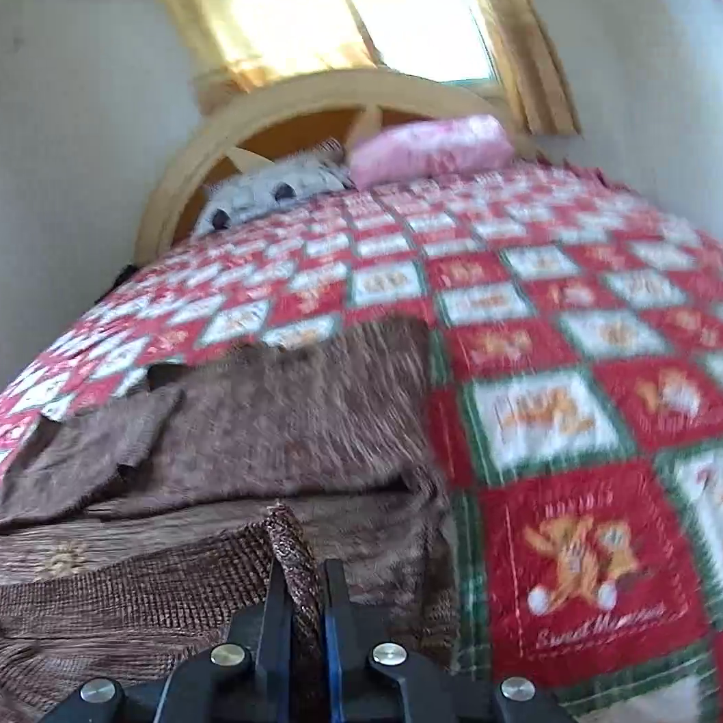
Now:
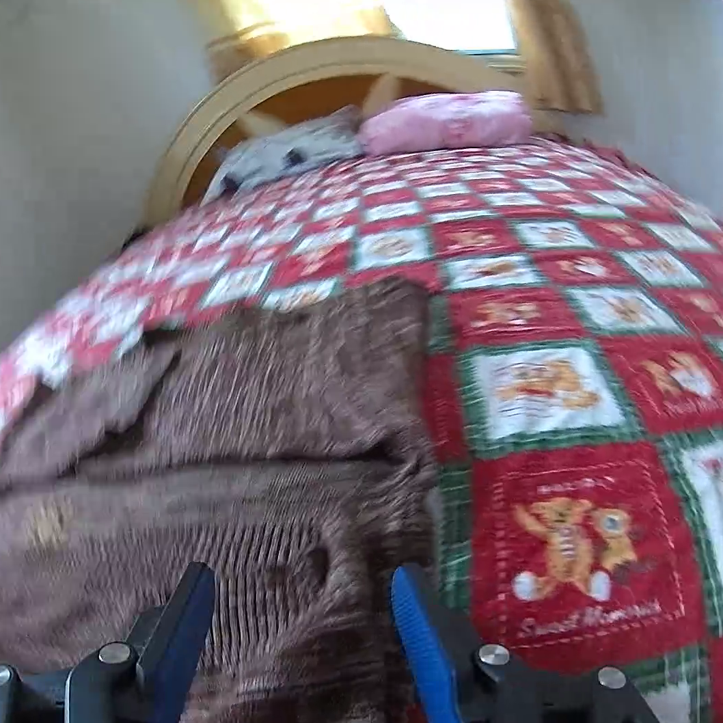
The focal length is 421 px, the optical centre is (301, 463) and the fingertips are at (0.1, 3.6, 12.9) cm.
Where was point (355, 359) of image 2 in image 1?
[361, 395]
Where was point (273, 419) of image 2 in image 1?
[287, 456]
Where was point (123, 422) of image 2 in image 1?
[133, 458]
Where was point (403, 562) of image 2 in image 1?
[426, 585]
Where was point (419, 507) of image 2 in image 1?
[437, 534]
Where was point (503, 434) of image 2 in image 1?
[507, 461]
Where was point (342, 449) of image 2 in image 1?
[358, 483]
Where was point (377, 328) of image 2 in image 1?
[379, 363]
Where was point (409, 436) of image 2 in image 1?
[421, 467]
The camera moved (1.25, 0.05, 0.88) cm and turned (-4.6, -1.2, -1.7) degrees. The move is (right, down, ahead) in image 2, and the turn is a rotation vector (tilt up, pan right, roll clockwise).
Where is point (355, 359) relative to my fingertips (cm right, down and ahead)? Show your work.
In image 1: (361, 395)
Lens distortion: small
Without the rotation = (361, 395) rotated by (4.6, 1.2, 1.7) degrees = (374, 361)
Disparity in x = 374 - 355 = 19 px
Pixels from centre = 374 - 301 = 73 px
Depth = (focal length × move right - pixels from centre × move ahead) / disparity = (421 × 1.25 - 73 × 0.88) / 19 = (526.25 - 64.24) / 19 = 462.01 / 19 = 24.3 cm
Right of the camera = (x - centre x) × depth / focal length = (355 - 301) × 24.3 / 421 = 3.1 cm
Down from the camera = (y - centre y) × depth / focal length = (359 - 463) × 24.3 / 421 = -6.0 cm
Offset = (right, down, depth) - fingertips = (3.1, -6.0, 24.3) - (0.1, 3.6, 12.9) = (3.0, -9.6, 11.4) cm
Would closing now pinch that exact spot? no
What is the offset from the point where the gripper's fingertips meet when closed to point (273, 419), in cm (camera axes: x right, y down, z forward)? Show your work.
In image 1: (287, 456)
Lens distortion: small
Without the rotation = (287, 456) rotated by (4.6, 1.2, 1.7) degrees = (296, 422)
Disparity in x = 296 - 273 = 23 px
Pixels from centre = 296 - 301 = -5 px
Depth = (focal length × move right - pixels from centre × move ahead) / disparity = (421 × 1.25 - (-5) × 0.88) / 23 = (526.25 - (-4.4)) / 23 = 530.65 / 23 = 23.1 cm
Right of the camera = (x - centre x) × depth / focal length = (273 - 301) × 23.1 / 421 = -1.5 cm
Down from the camera = (y - centre y) × depth / focal length = (419 - 463) × 23.1 / 421 = -2.4 cm
Offset = (right, down, depth) - fingertips = (-1.5, -2.4, 23.1) - (0.1, 3.6, 12.9) = (-1.6, -6.0, 10.2) cm
Would closing now pinch that exact spot? no
